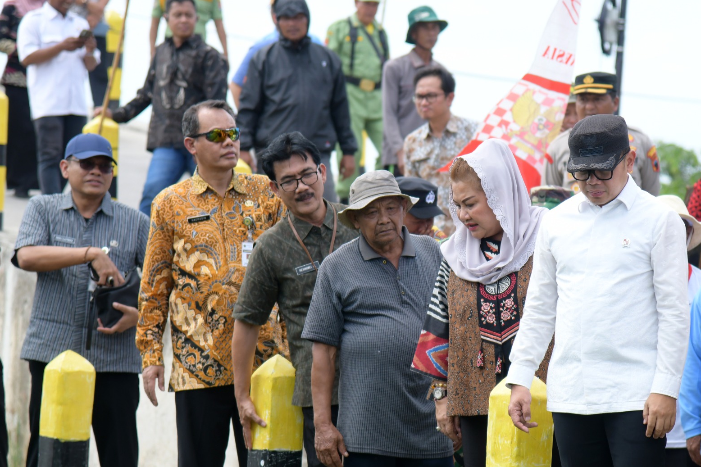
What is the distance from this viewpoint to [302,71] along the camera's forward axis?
57.5 ft

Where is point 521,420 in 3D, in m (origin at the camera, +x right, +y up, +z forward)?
(0.58, -0.64, 8.32)

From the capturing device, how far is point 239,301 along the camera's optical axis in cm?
1045

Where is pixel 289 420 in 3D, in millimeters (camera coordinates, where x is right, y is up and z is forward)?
(-254, -784, 10249)

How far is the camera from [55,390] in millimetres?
11405

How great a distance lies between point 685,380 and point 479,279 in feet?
6.22

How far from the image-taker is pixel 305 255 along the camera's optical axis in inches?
418

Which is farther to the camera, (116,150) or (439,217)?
(116,150)

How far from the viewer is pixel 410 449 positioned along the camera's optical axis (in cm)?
966

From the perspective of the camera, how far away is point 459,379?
9.07m

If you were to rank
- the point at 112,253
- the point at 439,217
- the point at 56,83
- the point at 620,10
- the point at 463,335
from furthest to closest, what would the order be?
the point at 620,10 > the point at 56,83 > the point at 439,217 > the point at 112,253 > the point at 463,335

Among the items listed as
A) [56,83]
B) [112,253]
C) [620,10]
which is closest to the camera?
[112,253]

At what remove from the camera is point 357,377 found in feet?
32.1

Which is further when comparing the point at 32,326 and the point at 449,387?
the point at 32,326

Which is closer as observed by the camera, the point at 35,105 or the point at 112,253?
the point at 112,253

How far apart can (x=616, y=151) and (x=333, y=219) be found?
2.86m

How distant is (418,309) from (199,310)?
1.49 m

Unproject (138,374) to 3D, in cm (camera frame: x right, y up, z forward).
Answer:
(-107, -71, 1238)

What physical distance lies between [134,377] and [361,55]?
8.76 metres

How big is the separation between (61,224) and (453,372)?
3.81 metres

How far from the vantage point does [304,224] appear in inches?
424

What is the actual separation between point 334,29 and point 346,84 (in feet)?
6.02

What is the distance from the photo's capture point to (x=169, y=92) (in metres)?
18.4
